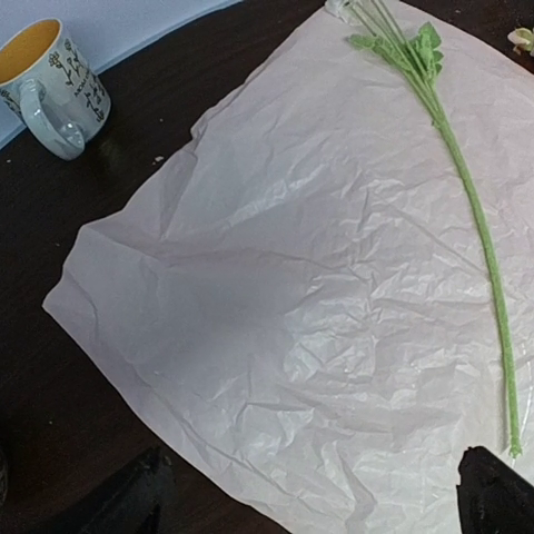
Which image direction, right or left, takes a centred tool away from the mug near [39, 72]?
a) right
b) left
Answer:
a) right
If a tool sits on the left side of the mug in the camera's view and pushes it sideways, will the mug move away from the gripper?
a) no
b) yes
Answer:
a) no
